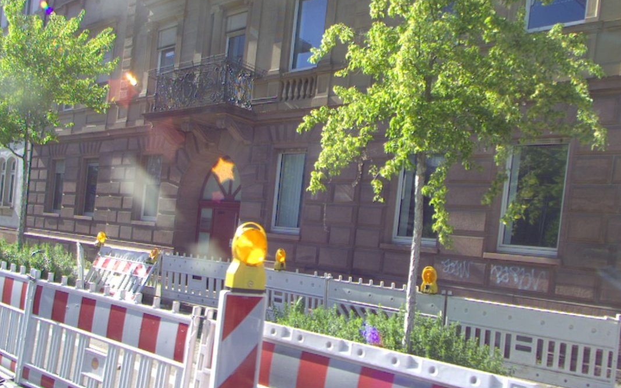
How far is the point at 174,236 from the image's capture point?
15552 millimetres

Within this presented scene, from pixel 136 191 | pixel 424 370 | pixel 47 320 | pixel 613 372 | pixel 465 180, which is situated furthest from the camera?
pixel 136 191

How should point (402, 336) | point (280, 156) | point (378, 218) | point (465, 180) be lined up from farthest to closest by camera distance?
point (280, 156), point (378, 218), point (465, 180), point (402, 336)

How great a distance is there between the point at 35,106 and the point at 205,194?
190 inches

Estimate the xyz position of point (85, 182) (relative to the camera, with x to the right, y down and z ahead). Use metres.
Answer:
(-7.80, -0.39, 19.49)

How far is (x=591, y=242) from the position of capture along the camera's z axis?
9.06m

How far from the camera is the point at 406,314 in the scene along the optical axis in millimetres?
7331

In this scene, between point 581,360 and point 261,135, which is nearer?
point 581,360

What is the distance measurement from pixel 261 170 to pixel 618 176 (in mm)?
7436

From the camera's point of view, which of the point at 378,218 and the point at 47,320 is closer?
the point at 47,320

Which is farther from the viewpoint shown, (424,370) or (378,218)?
(378,218)

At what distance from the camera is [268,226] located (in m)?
13.5

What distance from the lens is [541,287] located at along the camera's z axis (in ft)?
30.7

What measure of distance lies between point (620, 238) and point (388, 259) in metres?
3.97

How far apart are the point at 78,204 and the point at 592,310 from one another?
53.2ft

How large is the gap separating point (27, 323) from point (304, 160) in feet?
30.4

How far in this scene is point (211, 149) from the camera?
14924 mm

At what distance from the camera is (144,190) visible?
1708cm

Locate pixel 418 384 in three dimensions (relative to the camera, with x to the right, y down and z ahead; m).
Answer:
(1.18, 2.00, 6.17)

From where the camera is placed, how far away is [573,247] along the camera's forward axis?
917 centimetres

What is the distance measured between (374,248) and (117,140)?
33.4 feet

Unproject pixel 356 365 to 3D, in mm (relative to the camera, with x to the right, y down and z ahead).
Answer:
(506, 1809, 6169)

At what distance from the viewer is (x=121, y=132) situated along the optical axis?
1761 centimetres
